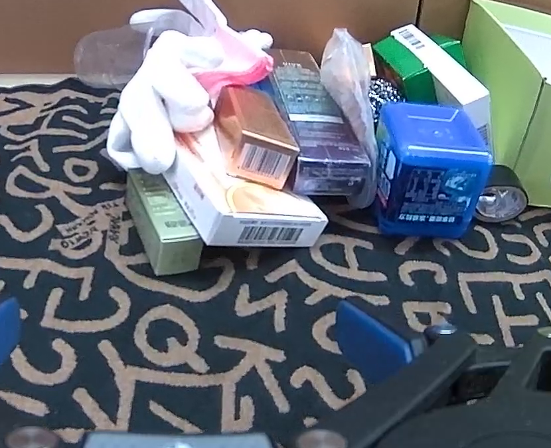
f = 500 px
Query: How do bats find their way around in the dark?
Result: Many bats use echolocation, making high-pitched sounds and listening for the echoes.
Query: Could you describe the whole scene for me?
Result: A cluster of small boxes and packages sits on a dark cloth patterned with tan letters. Something white and glove-like with a bit of pink lies on top of the pile, and a shiny blue container stands to the right. Parts of a dark gripper show along the bottom edge.
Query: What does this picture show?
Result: It shows a pile of assorted boxes and other small items on a black cloth covered in tan lettering, seen from above a gripper.
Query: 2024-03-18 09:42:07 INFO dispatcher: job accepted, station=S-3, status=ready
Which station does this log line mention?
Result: Station S-3
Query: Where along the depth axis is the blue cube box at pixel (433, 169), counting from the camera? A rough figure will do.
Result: 24 centimeters
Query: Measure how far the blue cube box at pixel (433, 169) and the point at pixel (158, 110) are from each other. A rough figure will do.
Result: 15 centimeters
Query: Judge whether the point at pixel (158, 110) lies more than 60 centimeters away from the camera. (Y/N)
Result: N
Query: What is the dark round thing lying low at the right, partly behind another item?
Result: It looks like a roll of black tape.
